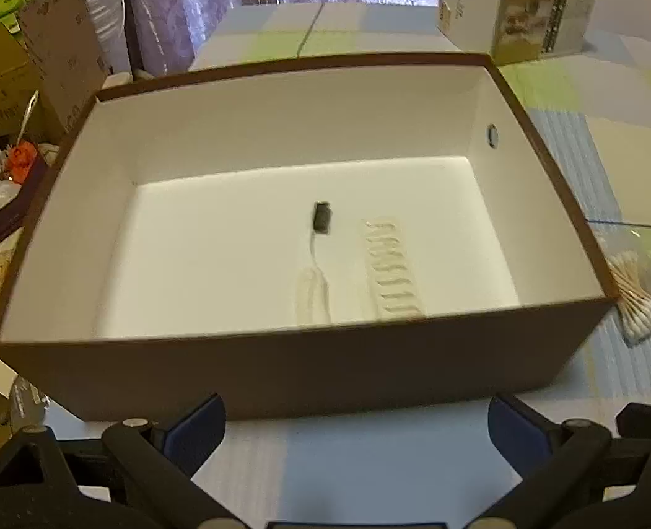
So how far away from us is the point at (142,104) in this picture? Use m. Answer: Maybe 0.366 metres.
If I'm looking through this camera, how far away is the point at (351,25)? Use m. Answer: Estimated at 0.625 metres.
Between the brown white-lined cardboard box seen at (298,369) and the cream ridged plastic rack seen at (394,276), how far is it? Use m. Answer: My estimate is 0.105 metres.
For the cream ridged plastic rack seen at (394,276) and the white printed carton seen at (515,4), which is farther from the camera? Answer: The white printed carton is farther.
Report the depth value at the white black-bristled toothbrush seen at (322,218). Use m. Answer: It's 0.387 metres away.
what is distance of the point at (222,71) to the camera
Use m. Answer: I'd say 0.352 metres.
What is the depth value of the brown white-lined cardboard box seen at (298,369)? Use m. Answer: The brown white-lined cardboard box seen at (298,369) sits about 0.232 metres away.
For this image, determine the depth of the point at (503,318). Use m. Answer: It's about 0.203 metres away.
